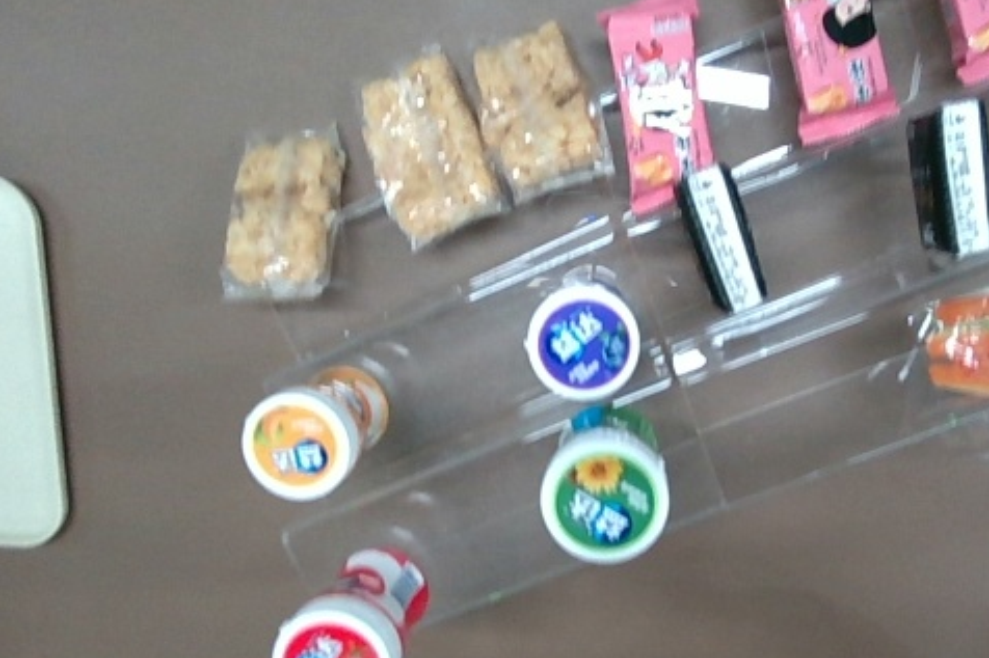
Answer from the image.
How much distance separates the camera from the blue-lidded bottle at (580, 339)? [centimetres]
38.8 cm.
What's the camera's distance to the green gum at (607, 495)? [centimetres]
34.0 cm.
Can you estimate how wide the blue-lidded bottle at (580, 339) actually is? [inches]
2.2 in.
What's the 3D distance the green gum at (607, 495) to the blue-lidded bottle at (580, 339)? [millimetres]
86 mm.
